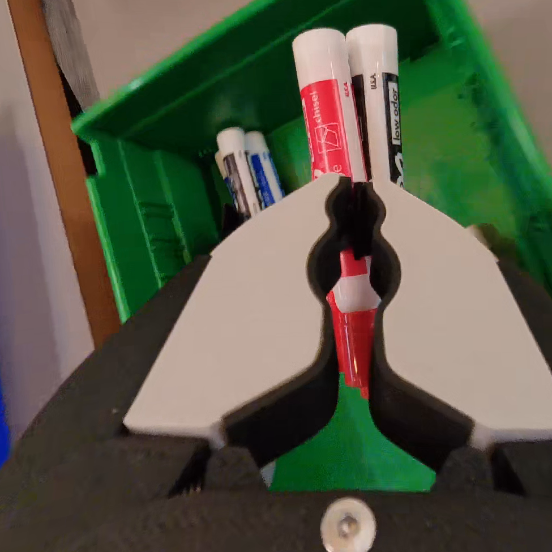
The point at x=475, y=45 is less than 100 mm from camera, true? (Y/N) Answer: N
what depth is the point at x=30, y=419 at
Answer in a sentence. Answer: The z-distance from the camera to the point at x=30, y=419 is 388 mm.
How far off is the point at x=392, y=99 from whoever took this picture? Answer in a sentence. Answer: Relative to the camera, the point at x=392, y=99 sits at a depth of 147 mm.
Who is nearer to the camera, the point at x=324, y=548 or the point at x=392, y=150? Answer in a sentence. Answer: Measured from the camera, the closer of the point at x=324, y=548 and the point at x=392, y=150 is the point at x=324, y=548.
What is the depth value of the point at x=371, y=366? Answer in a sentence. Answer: The camera sees the point at x=371, y=366 at a depth of 81 mm.
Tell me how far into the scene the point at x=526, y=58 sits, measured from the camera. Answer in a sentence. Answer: Looking through the camera, the point at x=526, y=58 is about 236 mm away.
